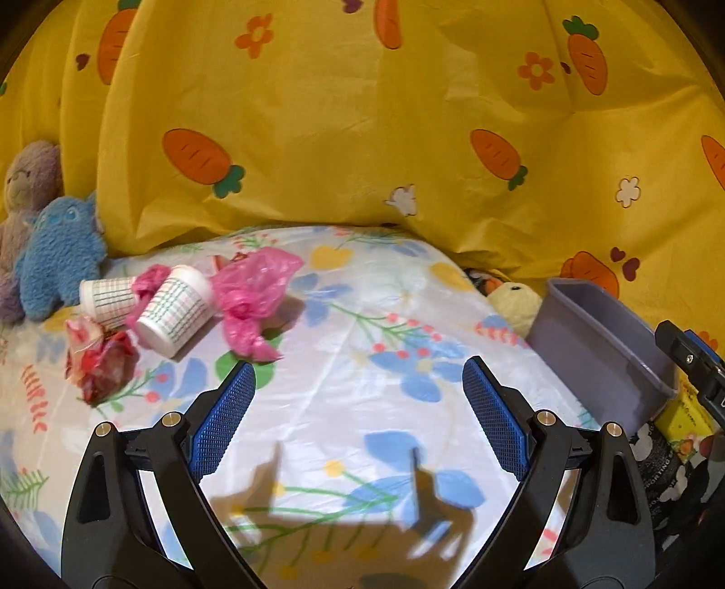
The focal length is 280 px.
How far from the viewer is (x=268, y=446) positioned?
17.1 centimetres

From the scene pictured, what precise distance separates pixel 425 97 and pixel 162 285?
47.1 centimetres

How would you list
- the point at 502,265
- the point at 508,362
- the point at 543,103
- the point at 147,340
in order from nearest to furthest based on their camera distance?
the point at 147,340
the point at 508,362
the point at 543,103
the point at 502,265

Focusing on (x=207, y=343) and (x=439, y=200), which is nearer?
(x=207, y=343)

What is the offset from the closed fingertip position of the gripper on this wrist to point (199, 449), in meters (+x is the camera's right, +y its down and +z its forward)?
(-0.047, 0.013, -0.069)

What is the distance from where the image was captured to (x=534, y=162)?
1.523ft

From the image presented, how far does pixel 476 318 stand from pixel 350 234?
238mm

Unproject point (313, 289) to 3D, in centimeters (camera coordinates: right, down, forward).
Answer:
(-5.7, 0.1, 34.7)

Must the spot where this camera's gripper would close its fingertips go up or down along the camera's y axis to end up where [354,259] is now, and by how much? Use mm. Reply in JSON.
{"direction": "up", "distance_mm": 76}

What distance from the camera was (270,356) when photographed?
0.778 ft

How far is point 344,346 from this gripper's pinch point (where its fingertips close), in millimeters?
144

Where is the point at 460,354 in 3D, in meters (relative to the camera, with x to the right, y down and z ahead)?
(0.108, 0.070, 0.274)

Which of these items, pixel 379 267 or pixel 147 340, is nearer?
pixel 147 340

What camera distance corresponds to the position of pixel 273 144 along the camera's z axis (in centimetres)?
36.3

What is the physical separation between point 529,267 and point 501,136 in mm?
317

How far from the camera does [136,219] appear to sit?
30.1 cm

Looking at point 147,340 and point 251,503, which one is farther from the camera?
point 147,340

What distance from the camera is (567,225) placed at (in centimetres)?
46.8

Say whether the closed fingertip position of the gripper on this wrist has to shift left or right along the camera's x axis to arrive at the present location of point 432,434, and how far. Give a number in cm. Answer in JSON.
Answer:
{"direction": "right", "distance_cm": 6.0}

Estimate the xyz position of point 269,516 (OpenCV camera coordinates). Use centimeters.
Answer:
(-5.8, 14.6, 12.5)

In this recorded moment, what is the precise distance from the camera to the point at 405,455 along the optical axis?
0.18 meters

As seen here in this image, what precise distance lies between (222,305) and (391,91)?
0.33 m

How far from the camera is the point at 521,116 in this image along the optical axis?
1.323ft

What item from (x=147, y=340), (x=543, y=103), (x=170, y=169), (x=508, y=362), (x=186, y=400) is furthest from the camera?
(x=543, y=103)

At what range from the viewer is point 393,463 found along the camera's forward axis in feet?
0.57

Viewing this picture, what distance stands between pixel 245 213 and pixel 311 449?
1.291ft

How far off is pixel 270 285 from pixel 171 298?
3.95 inches
